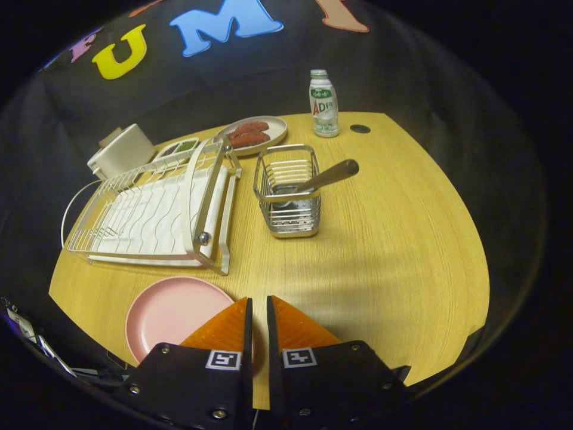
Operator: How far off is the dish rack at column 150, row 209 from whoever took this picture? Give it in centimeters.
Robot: 34.6 cm
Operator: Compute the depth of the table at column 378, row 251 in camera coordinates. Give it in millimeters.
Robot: 222 mm
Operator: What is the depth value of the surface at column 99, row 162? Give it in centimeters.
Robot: 33.6 cm
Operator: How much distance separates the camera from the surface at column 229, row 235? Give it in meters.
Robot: 0.280 m
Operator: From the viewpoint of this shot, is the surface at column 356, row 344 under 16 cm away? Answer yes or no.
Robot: yes
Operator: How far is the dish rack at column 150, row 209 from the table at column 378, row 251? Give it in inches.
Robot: 16.9 in
